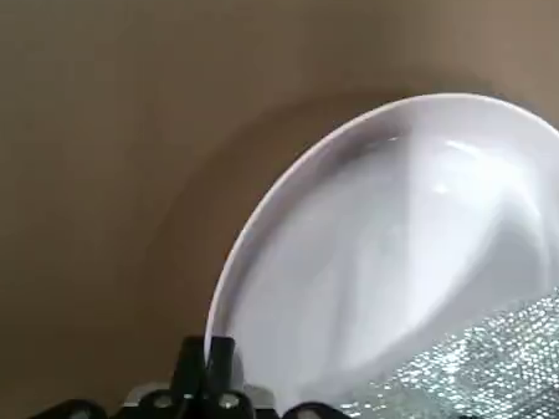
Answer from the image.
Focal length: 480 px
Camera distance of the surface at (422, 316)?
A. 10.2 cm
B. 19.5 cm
B
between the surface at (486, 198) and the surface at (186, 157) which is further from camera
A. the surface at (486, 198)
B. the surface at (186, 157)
A
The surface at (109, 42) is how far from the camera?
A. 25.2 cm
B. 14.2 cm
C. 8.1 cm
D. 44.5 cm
B
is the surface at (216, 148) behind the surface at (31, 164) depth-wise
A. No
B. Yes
B
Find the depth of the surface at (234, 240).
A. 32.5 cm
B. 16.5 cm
B
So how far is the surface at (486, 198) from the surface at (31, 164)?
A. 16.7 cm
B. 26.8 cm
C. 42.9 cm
A
